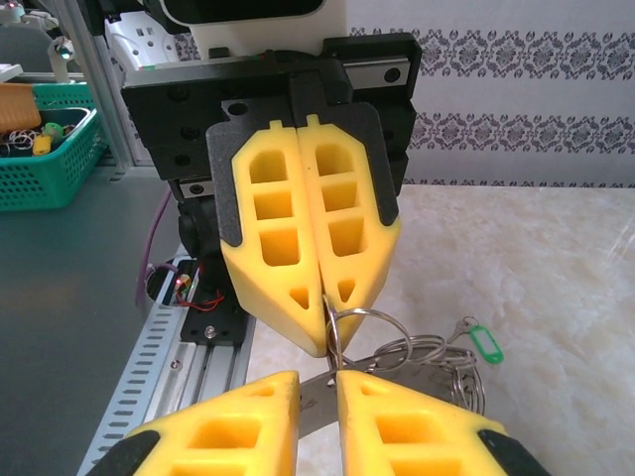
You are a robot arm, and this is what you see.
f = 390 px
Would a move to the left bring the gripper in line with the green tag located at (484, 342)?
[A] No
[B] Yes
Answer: [A] No
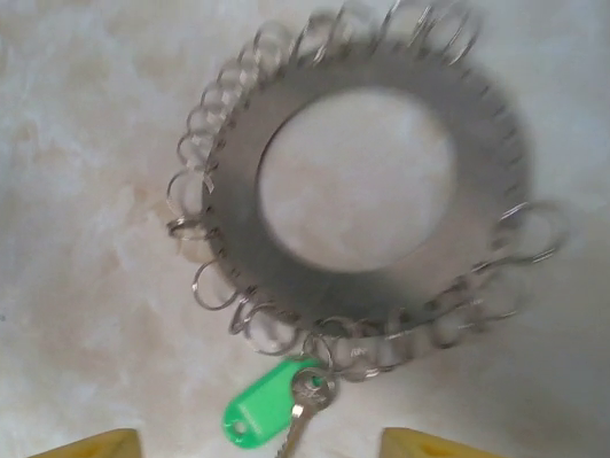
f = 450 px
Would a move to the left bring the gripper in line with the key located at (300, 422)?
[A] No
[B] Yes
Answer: [A] No
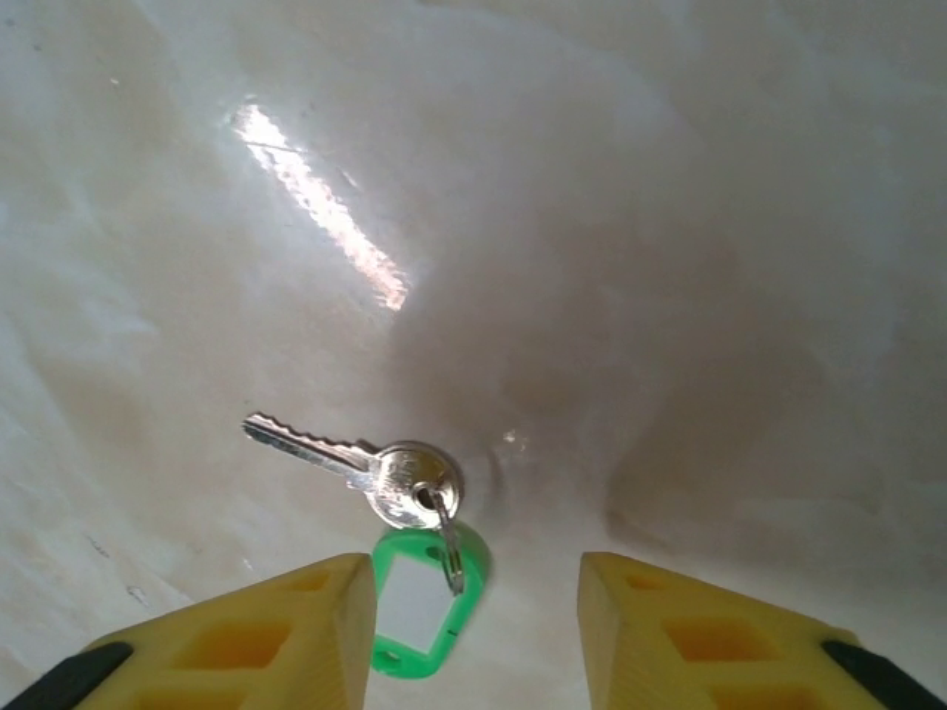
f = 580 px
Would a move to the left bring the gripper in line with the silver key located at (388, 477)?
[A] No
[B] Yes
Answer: [B] Yes
